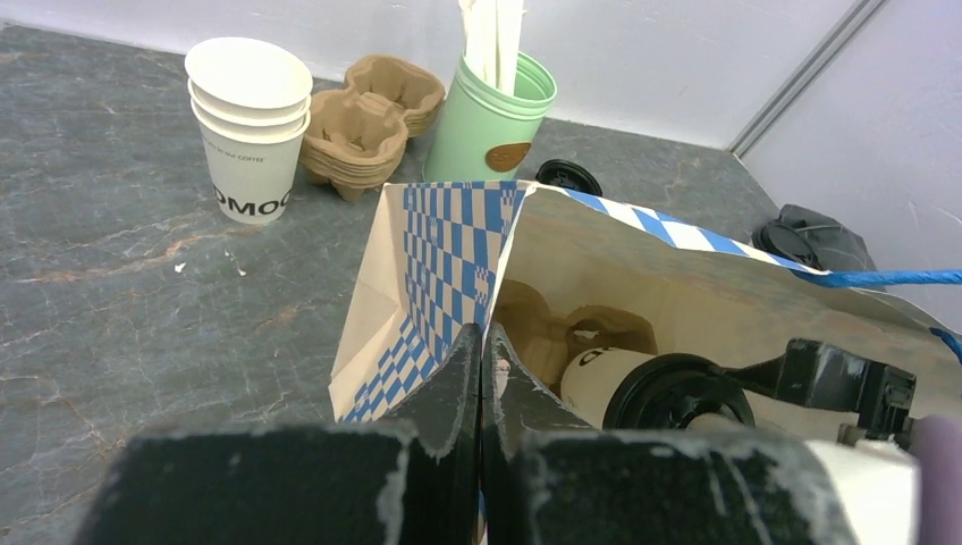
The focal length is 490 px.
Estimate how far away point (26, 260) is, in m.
0.370
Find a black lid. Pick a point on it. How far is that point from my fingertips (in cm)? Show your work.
Where the fingertips would meet: pixel (482, 335), depth ~ 14.9 cm
Black lid: pixel (566, 175), depth ~ 65.6 cm
Ahead = object depth - fingertip depth = 65.6 - 14.9 = 50.7 cm
Right of the fingertips ~ 10.6 cm
Down from the fingertips ~ -15.1 cm
Total distance = sqrt(ahead**2 + right**2 + down**2) = sqrt(50.7**2 + 10.6**2 + (-15.1)**2) = 54.0 cm
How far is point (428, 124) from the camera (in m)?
0.566
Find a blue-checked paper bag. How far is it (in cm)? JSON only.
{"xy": [465, 237], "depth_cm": 15.9}
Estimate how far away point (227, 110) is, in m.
0.359
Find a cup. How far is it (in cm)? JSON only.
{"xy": [252, 159], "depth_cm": 39.4}
